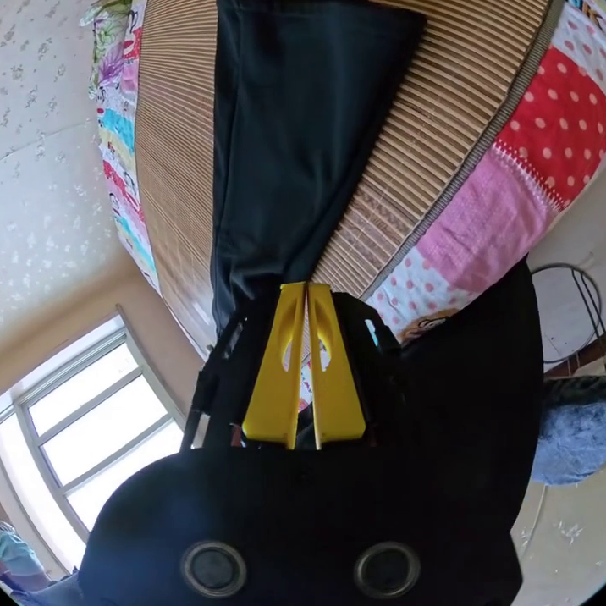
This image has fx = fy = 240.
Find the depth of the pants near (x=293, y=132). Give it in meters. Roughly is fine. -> Approx. 0.15 m
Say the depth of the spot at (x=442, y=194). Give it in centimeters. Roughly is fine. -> Approx. 11 cm
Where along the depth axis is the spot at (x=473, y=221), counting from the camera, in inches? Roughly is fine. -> Approx. 4 in
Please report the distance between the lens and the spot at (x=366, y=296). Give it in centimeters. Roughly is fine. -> Approx. 19 cm
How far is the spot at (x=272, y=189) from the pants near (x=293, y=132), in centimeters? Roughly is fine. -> Approx. 5 cm
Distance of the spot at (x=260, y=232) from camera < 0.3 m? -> Yep
